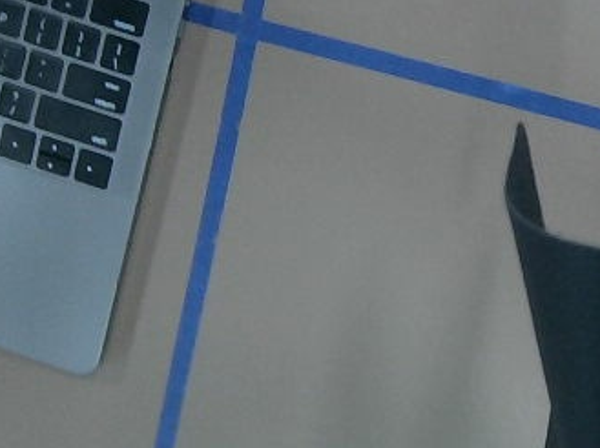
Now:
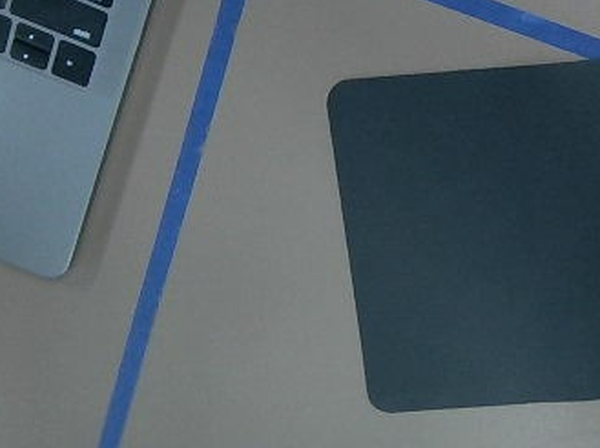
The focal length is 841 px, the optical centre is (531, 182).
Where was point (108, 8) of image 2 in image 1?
[122, 115]
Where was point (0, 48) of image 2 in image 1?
[27, 160]
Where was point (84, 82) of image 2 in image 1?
[104, 185]
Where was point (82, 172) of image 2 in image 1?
[106, 269]
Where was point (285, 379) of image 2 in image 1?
out of view
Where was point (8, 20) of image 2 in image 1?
[32, 134]
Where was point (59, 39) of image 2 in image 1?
[79, 147]
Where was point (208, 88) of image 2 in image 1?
[217, 181]
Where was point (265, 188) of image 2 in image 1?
[275, 272]
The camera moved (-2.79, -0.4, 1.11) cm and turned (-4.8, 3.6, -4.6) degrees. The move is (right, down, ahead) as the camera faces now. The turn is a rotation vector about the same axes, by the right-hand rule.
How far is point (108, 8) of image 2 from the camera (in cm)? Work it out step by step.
In image 1: (122, 115)
Lens distortion: small
Corrected for the turn = (122, 115) rotated by (4.8, -3.6, 4.6) degrees = (59, 4)
Shift in x = 59 - 108 = -49 px
Pixels from centre = 59 - 531 = -472 px
Depth = (focal length * move right - pixels from centre * move ahead) / shift = (841 * (-2.79) - (-472) * 1.11) / (-49) = (-2346.39 - (-523.92)) / (-49) = -1822.47 / (-49) = 37.2 cm
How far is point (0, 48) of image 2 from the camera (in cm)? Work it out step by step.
In image 1: (27, 160)
Lens distortion: small
Corrected for the turn = (27, 160) rotated by (4.8, -3.6, 4.6) degrees = (-46, 42)
Shift in x = -46 - 0 = -46 px
Pixels from centre = -46 - 531 = -577 px
Depth = (focal length * move right - pixels from centre * move ahead) / shift = (841 * (-2.79) - (-577) * 1.11) / (-46) = (-2346.39 - (-640.47)) / (-46) = -1705.92 / (-46) = 37.1 cm
